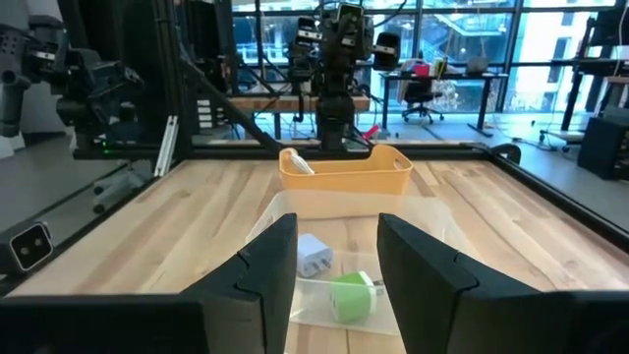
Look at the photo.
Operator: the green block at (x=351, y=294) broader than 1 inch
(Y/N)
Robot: Y
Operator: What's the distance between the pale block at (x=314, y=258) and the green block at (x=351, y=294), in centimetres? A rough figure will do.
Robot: Around 8 centimetres, point to point.
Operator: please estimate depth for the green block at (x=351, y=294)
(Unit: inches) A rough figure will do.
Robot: Maybe 11 inches.
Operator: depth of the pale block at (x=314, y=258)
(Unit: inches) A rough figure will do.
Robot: Its depth is about 14 inches.
